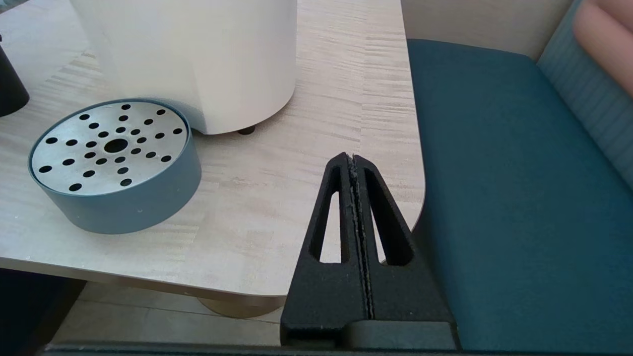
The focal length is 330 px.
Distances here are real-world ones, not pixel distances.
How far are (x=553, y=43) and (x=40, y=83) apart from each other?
1.36 meters

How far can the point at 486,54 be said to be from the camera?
1043mm

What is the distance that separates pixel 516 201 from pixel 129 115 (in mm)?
672

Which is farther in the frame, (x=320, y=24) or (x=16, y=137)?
(x=320, y=24)

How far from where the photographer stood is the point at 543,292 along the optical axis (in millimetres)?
508

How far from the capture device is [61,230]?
0.26 m

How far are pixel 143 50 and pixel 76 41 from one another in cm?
34.1

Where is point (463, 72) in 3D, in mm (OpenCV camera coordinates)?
(444, -320, 964)

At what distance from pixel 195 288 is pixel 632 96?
3.378ft

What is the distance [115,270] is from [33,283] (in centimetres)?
90.1

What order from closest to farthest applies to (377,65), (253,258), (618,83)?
(253,258), (377,65), (618,83)

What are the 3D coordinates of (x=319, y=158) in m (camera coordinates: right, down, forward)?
(0.003, -0.019, 0.323)

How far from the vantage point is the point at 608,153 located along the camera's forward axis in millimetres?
778

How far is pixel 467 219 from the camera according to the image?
23.60 inches

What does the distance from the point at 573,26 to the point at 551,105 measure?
0.33 m

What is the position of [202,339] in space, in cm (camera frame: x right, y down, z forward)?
(-32.5, 46.2, 91.7)

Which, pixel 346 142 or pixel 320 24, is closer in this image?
pixel 346 142

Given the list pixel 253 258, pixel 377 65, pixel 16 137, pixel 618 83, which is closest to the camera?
pixel 253 258

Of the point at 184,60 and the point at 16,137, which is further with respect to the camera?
the point at 16,137

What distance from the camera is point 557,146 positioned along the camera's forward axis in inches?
29.48

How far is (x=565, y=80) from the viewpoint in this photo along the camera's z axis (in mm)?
982

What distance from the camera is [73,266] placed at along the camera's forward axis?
23.7cm

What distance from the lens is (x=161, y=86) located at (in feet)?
0.96
